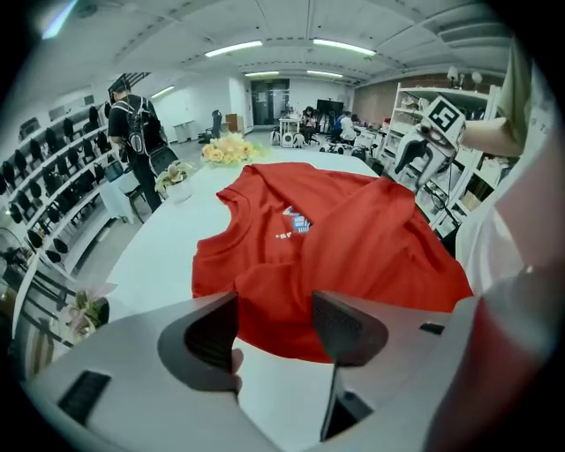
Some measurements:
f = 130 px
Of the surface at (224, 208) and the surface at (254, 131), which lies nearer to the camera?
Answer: The surface at (224, 208)
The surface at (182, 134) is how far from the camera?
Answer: Around 378.9 cm
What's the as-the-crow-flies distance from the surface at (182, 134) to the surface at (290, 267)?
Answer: Around 630.6 cm
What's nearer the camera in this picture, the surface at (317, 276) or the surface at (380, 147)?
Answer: The surface at (317, 276)
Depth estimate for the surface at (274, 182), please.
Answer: Around 27.2 cm
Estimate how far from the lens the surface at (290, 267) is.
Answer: Around 13.9 cm
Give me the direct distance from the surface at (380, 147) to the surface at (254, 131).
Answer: Around 547.1 cm
